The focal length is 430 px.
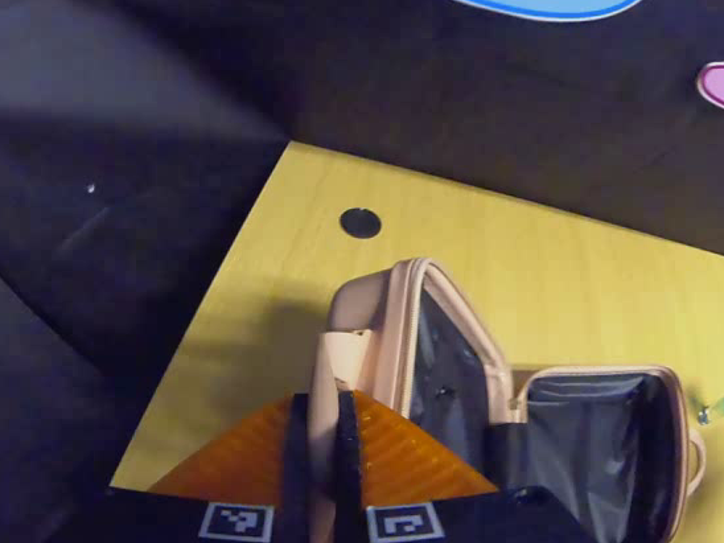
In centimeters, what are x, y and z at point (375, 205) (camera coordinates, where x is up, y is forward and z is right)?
(10.2, 57.4, 2.0)

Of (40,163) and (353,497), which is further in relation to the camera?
(40,163)

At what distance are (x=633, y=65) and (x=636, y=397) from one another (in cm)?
42.9

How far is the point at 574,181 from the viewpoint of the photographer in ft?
1.73

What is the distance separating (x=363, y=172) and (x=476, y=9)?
338mm

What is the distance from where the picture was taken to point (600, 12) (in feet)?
0.86

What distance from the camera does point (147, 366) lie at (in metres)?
0.62

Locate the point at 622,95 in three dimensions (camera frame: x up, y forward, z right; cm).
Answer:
(19.9, 35.9, 29.1)

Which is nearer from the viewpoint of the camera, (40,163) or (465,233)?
(40,163)

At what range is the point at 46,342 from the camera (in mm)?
463

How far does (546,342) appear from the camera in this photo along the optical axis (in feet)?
1.62

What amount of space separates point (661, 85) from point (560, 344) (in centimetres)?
36.7

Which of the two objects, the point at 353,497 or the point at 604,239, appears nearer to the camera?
the point at 353,497

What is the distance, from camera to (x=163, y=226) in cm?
58.1

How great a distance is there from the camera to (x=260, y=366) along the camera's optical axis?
0.42 metres

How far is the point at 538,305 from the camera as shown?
524mm

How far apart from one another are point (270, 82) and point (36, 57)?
0.30 metres

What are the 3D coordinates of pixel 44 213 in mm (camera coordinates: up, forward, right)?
(67, 425, -404)

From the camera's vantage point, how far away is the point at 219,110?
0.51 meters

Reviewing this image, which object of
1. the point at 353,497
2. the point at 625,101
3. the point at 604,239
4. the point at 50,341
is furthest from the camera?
the point at 604,239

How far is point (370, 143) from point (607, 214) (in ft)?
1.29

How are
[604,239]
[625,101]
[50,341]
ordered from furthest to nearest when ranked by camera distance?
[604,239]
[50,341]
[625,101]

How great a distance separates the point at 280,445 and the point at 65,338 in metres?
0.56
